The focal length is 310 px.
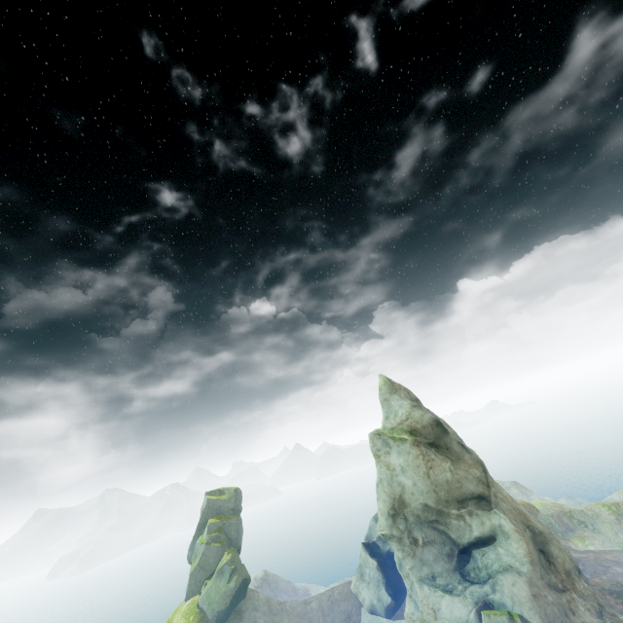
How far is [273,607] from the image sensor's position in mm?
48062

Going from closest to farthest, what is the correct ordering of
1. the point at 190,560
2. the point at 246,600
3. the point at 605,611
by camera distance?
the point at 605,611 → the point at 246,600 → the point at 190,560

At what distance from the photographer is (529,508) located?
52469mm

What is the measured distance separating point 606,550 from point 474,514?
31608mm

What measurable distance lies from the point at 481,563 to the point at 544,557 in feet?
18.1

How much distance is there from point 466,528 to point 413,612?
10815mm

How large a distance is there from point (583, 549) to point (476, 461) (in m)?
29.9

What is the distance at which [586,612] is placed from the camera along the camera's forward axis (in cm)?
2477

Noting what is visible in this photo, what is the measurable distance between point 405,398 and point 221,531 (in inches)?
1565

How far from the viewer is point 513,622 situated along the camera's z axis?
23875 millimetres

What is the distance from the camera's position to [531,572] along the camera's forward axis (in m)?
26.7

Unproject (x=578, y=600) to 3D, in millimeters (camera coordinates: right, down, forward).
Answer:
(22022, 23787, 25672)

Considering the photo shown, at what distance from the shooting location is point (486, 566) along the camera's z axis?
95.6 feet

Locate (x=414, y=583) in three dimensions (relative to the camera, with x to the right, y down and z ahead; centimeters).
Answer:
(1001, 2653, 3038)

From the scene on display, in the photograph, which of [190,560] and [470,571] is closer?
[470,571]

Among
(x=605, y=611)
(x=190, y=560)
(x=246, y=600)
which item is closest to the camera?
(x=605, y=611)

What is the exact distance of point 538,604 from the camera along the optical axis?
81.4ft

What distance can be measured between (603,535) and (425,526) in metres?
36.8

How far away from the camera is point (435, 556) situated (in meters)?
31.1

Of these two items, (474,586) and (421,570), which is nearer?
(474,586)

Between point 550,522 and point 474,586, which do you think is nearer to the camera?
point 474,586

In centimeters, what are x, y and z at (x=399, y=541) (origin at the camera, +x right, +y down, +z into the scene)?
(926, 2420, 3275)

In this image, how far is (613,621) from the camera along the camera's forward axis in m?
24.7
